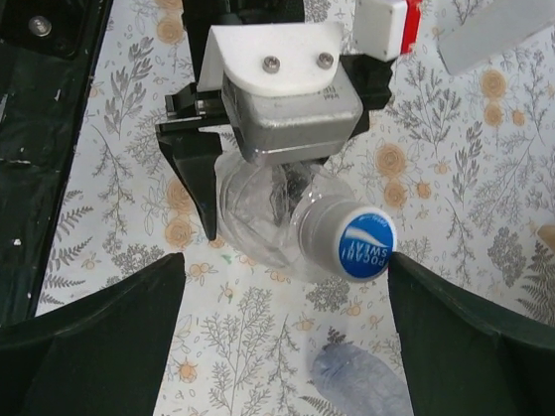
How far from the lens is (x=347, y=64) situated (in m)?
0.144

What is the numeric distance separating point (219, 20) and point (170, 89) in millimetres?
235

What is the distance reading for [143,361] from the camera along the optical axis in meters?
0.108

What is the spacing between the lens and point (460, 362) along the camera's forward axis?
0.277ft

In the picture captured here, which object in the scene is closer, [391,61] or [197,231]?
[391,61]

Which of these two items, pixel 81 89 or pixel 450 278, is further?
pixel 450 278

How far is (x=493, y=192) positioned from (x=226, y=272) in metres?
0.347

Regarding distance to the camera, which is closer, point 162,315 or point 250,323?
point 162,315

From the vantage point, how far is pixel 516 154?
0.494 metres

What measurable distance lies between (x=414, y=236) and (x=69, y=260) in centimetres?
37.4

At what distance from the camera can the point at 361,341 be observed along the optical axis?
1.444 feet

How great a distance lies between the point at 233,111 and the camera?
139 millimetres

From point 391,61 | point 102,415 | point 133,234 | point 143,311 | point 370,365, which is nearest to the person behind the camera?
point 102,415

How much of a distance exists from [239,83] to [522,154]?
499mm

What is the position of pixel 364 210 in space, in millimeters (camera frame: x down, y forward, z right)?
(1, 136, 31)

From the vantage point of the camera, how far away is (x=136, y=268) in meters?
0.395

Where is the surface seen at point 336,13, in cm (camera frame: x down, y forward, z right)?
(-22.8, 45.5, 6.9)

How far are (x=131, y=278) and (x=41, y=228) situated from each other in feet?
1.073

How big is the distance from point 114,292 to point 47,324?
0.022 m

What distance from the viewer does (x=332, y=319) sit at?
1.419 ft

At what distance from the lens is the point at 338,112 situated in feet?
0.430

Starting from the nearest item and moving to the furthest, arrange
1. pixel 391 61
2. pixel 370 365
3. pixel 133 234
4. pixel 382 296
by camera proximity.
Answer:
1. pixel 391 61
2. pixel 370 365
3. pixel 133 234
4. pixel 382 296

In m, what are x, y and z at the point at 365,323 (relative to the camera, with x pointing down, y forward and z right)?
(0.131, 0.440, 0.101)
